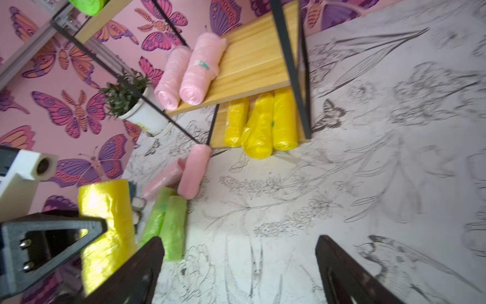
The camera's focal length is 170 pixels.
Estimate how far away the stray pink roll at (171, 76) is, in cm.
35.9
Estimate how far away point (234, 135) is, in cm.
41.9
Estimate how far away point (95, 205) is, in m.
0.20
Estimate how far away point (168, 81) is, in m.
0.34
